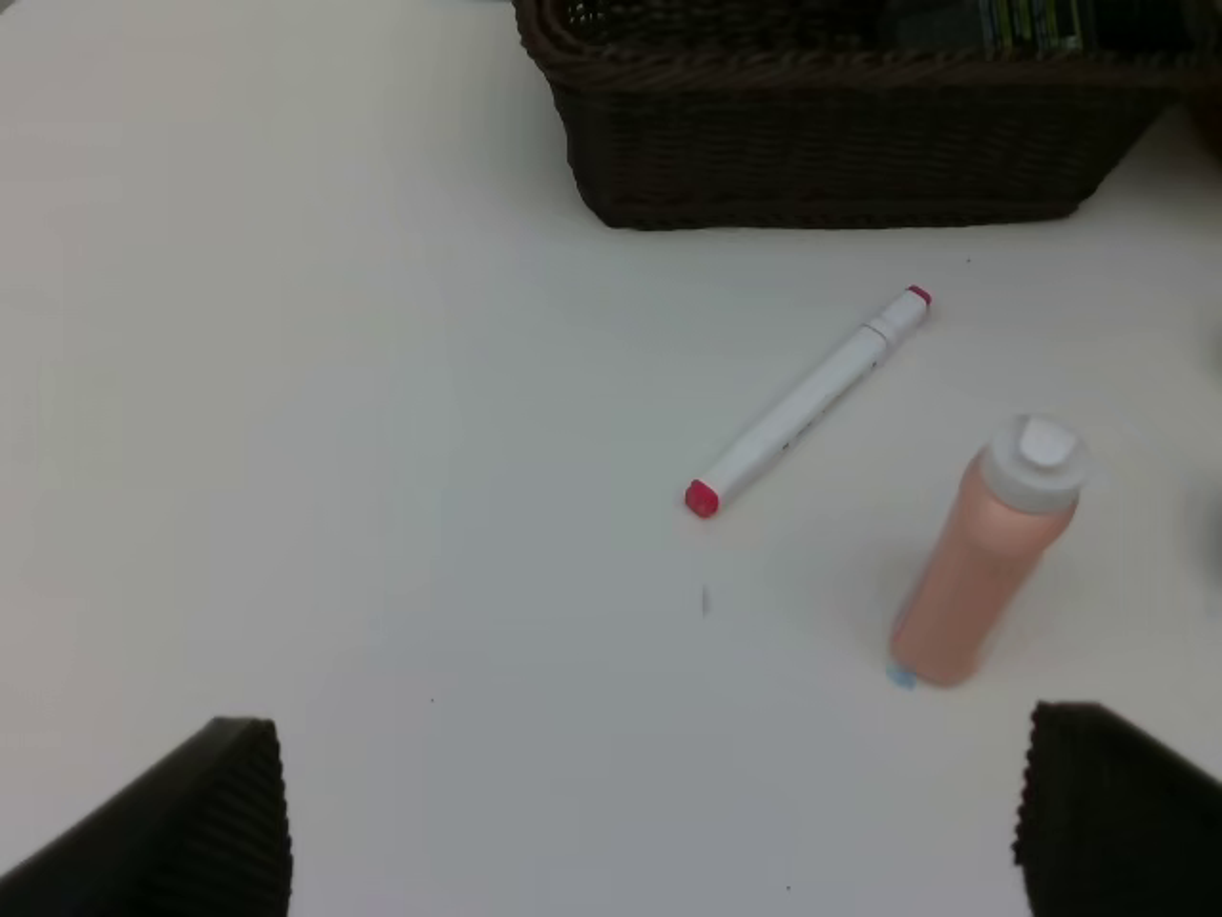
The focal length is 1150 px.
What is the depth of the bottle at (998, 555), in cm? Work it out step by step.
Real size ≈ 2.8 cm
Edge pixels: (944, 528), (1031, 572)
Size in pixels = sqrt((1031 - 944)^2 + (572 - 528)^2) = 97 px
Distance from the camera = focal length * real size / size in pixels = 1150 * 2.8 / 97 = 33.2 cm
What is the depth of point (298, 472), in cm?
43.5
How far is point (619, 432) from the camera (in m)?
0.457
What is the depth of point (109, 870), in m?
0.088
